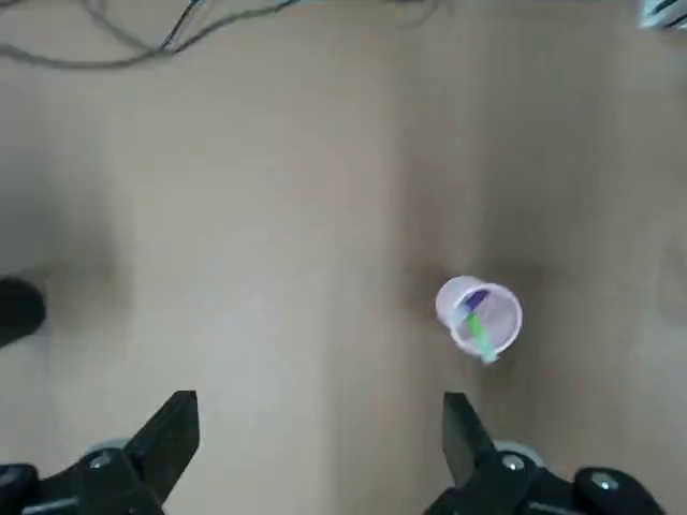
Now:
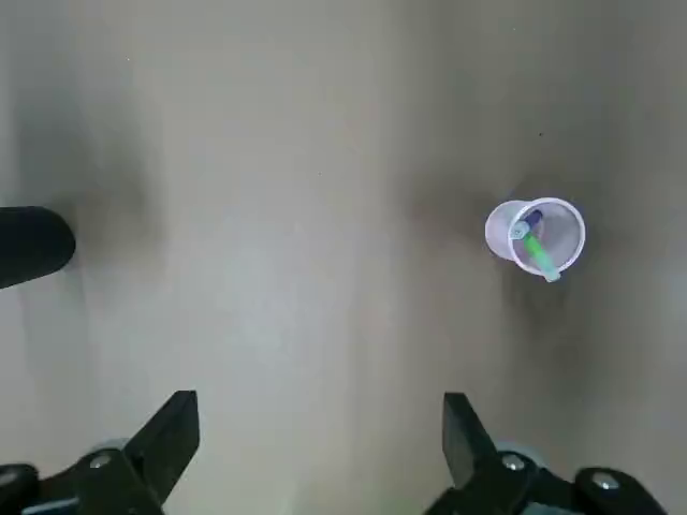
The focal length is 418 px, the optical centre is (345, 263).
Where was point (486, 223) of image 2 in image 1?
[437, 296]
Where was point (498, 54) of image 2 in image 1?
[446, 144]
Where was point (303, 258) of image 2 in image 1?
[263, 328]
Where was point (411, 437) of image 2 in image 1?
[366, 500]
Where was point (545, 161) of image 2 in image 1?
[491, 242]
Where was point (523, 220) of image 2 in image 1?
[464, 303]
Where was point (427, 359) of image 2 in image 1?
[382, 426]
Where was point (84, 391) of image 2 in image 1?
[46, 453]
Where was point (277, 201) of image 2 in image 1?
[239, 274]
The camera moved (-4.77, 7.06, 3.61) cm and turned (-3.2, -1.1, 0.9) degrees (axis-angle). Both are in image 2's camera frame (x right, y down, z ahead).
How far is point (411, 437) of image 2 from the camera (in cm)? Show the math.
In image 1: (366, 500)
Lens distortion: small
Without the rotation = (366, 500) rotated by (3.2, 1.1, -0.9) degrees = (377, 470)
Shift in x = 377 - 411 = -34 px
Pixels from centre = 377 - 345 = 32 px
Depth = (focal length * move right - pixels from centre * move ahead) / shift = (418 * (-4.77) - 32 * 3.61) / (-34) = (-1993.86 - 115.52) / (-34) = -2109.38 / (-34) = 62.0 cm
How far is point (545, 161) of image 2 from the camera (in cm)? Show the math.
In image 1: (491, 242)
Lens distortion: small
Without the rotation = (491, 242) rotated by (3.2, 1.1, -0.9) degrees = (500, 216)
Shift in y = 216 - 161 = 55 px
Pixels from centre = 216 - 263 = -47 px
Depth = (focal length * move down - pixels from centre * move ahead) / shift = (418 * 7.06 - (-47) * 3.61) / 55 = (2951.08 - (-169.67)) / 55 = 3120.75 / 55 = 56.7 cm
